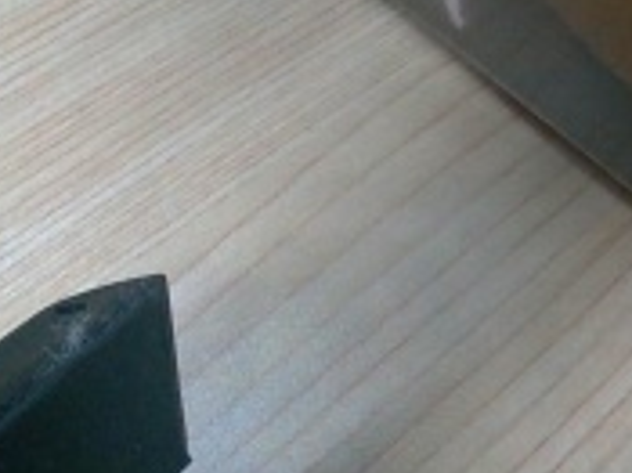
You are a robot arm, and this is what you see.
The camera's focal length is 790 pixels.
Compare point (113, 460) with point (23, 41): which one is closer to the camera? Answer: point (113, 460)
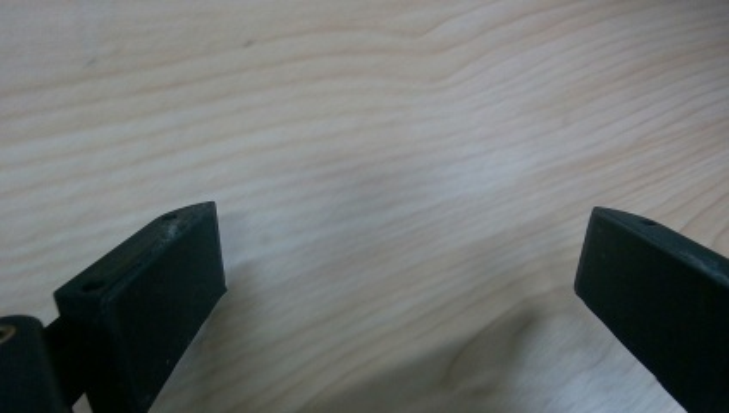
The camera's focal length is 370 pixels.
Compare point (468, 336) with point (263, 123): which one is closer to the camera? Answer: point (468, 336)
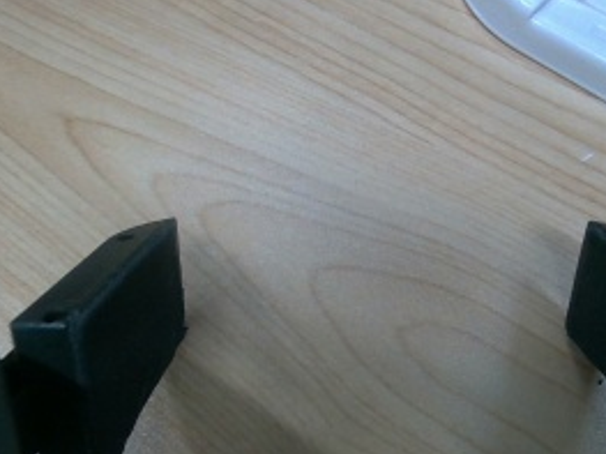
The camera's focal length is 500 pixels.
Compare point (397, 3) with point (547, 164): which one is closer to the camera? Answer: point (547, 164)
